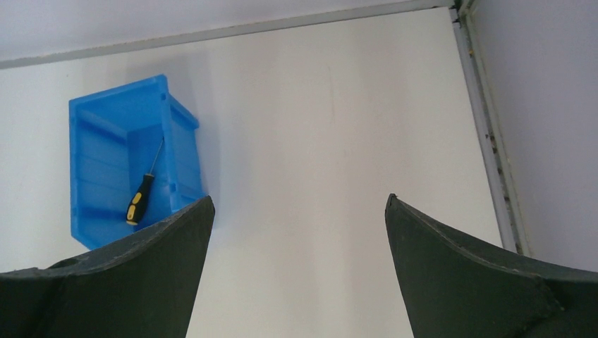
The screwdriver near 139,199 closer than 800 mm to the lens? yes
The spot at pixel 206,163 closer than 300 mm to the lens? no
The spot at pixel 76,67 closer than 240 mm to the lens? no
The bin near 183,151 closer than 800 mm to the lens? yes
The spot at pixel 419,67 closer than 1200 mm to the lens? yes
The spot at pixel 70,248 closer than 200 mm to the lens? no
